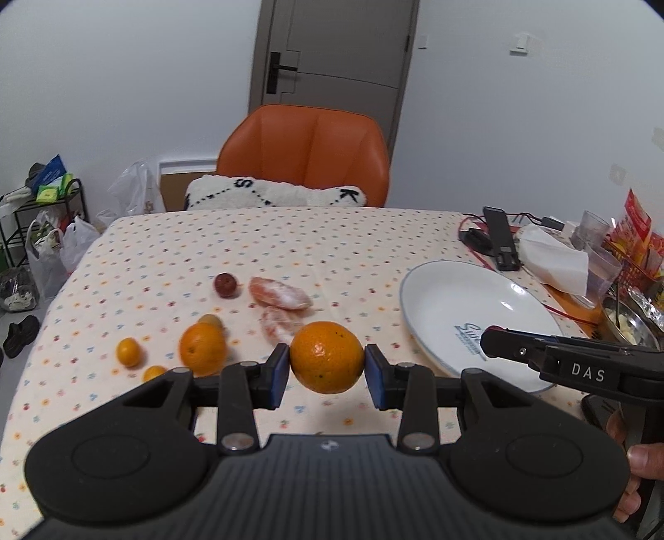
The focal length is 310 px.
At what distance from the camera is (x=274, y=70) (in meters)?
1.338

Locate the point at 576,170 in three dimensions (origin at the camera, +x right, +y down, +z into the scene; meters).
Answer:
(0.797, -0.344, 0.708)

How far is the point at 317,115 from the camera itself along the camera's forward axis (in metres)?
0.813

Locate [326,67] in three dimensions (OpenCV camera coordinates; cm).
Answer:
(-1.2, -114.1, 140.0)

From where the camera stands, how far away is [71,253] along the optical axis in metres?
1.044

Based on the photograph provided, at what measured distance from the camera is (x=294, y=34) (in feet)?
4.060

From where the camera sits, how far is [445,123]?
1303mm

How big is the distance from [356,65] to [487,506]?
73.17 inches

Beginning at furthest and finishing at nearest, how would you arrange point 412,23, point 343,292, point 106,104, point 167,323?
point 412,23 → point 106,104 → point 343,292 → point 167,323

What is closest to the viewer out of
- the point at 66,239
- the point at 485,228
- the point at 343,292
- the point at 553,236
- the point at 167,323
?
the point at 167,323

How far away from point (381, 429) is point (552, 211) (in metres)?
1.012

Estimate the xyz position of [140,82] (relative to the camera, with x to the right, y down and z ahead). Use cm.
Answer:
(-97.8, -101.4, 114.2)

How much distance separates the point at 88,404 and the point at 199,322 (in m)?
0.129

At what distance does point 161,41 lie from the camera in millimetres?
1049

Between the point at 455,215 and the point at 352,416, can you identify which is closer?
the point at 352,416

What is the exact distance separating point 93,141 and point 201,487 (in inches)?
74.98

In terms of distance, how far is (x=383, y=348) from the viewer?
0.959 feet

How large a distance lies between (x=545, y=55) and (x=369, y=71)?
3.400 feet

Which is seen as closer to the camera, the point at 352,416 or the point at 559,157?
the point at 352,416

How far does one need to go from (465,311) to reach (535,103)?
99.8 centimetres

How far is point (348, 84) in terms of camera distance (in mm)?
1491

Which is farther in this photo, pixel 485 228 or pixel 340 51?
pixel 340 51

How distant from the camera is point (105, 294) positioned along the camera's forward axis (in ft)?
0.957
